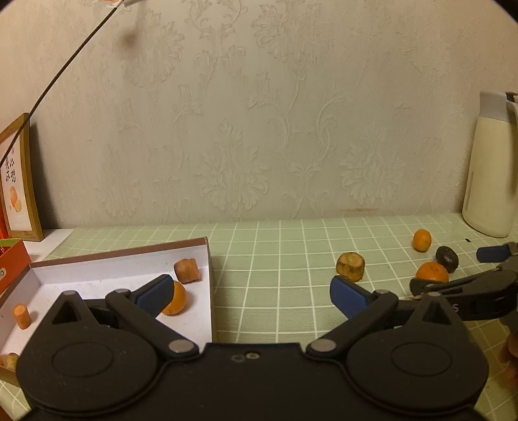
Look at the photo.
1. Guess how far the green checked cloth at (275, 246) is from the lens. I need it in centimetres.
36.2
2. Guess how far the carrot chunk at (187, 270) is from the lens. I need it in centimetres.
28.6
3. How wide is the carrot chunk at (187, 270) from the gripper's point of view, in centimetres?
3.0
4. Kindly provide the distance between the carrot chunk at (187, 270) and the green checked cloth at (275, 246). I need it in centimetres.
13.9
